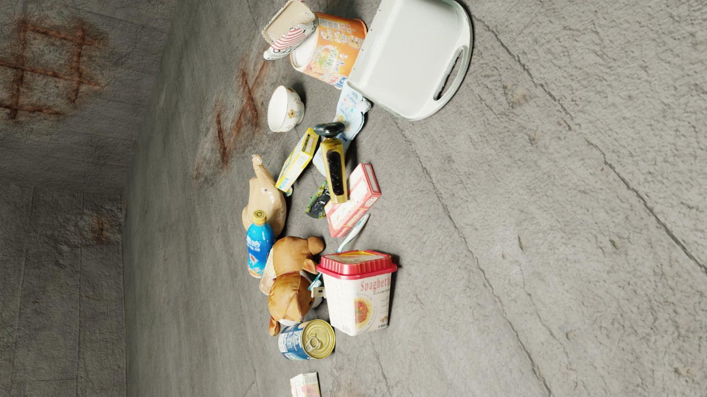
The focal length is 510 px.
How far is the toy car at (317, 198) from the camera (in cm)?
106.4
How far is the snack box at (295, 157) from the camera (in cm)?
115.9
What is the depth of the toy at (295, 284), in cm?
105.1
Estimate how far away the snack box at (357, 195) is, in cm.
98.6
